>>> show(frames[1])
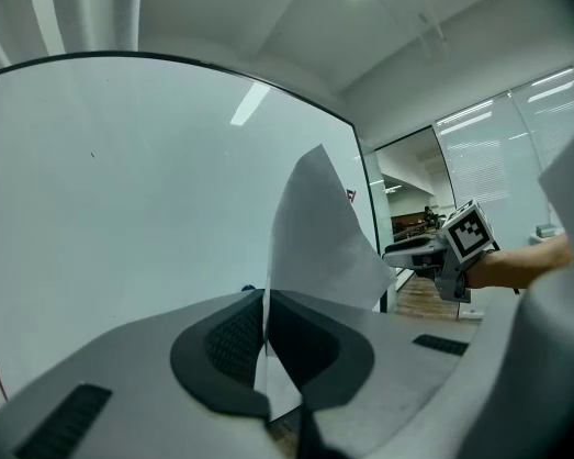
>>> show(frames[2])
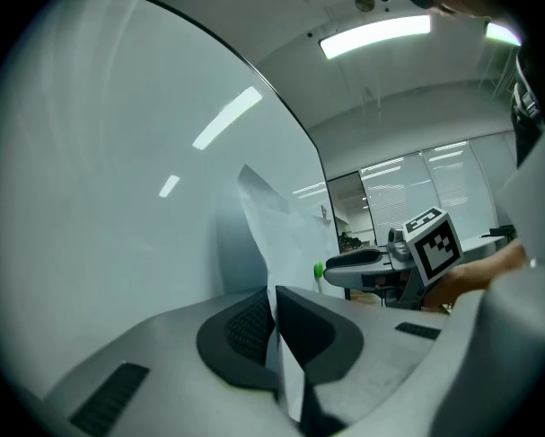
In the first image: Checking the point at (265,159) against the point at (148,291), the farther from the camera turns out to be the point at (265,159).
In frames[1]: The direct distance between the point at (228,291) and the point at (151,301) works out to 122 mm.
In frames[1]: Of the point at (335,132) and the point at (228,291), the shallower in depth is the point at (228,291).
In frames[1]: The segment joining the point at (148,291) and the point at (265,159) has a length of 324 mm.
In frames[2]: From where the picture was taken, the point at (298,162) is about 282 mm away.
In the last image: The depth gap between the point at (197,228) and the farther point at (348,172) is 2102 mm.
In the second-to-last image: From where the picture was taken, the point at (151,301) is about 194 mm away.
